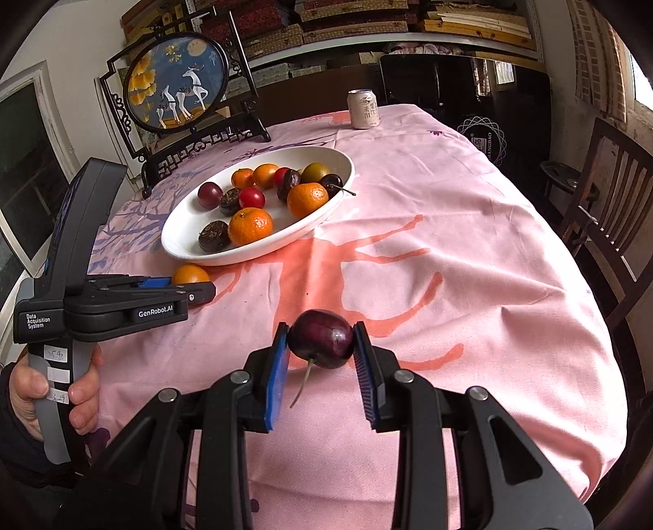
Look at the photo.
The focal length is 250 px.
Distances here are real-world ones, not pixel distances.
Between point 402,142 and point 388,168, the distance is 11 centimetres.
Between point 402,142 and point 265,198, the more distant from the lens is point 402,142.
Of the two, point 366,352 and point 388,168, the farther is point 388,168.
